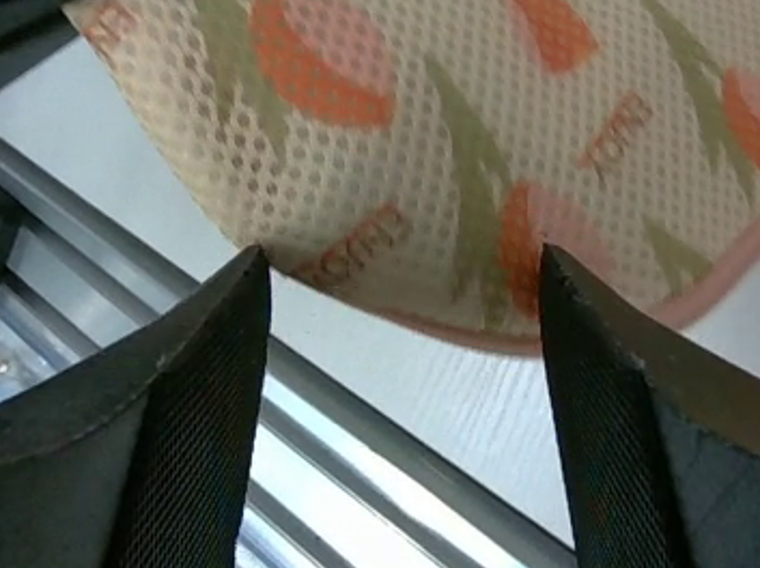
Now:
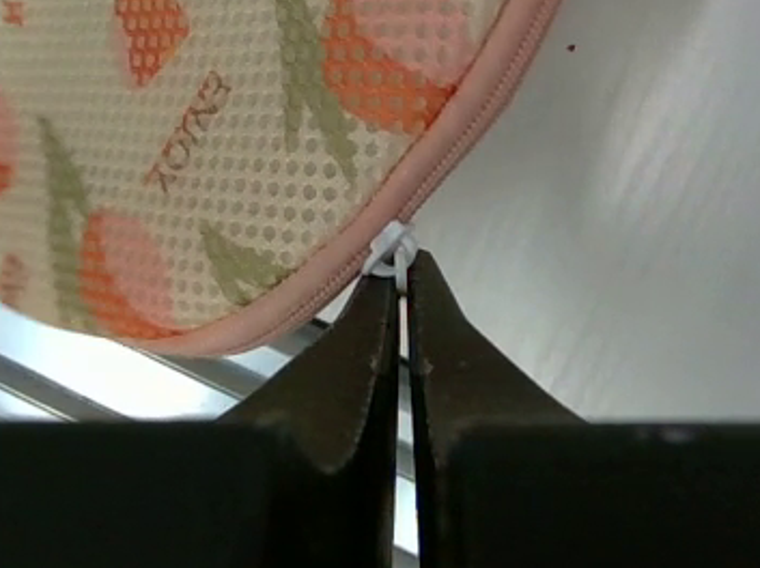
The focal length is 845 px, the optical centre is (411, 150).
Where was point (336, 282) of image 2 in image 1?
moved
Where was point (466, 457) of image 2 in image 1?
on the gripper
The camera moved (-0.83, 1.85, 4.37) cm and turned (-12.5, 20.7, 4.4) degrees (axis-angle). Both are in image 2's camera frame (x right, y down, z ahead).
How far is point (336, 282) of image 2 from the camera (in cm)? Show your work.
In image 1: it moved, so can't triangulate
Estimated depth ≈ 13.3 cm
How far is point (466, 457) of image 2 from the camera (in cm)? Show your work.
In image 1: it moves with the camera, so can't triangulate
Estimated depth ≈ 3.8 cm
